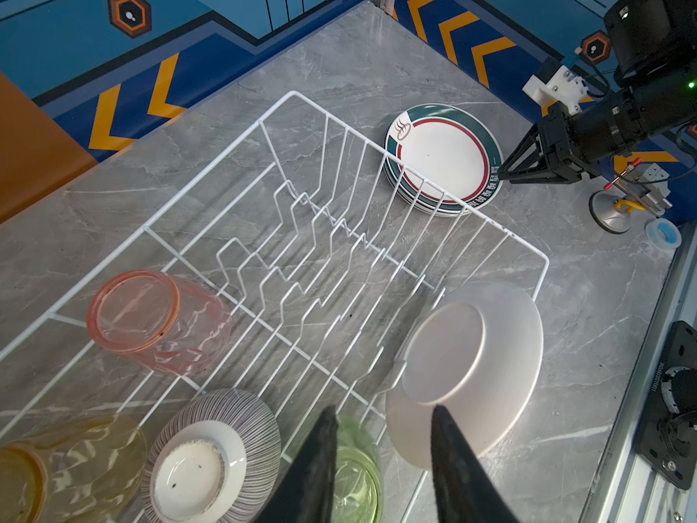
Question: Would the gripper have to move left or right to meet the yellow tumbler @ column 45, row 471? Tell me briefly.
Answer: For the yellow tumbler @ column 45, row 471, it's left.

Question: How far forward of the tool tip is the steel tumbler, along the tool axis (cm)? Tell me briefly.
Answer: This photo doesn't show any steel tumbler.

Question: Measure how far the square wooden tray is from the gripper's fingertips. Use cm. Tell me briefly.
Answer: I can't see the square wooden tray here.

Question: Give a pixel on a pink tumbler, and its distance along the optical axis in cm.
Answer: column 158, row 321, 22.7 cm

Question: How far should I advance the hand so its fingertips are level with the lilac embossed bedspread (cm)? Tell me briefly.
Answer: I can't tell, because I don't see any lilac embossed bedspread.

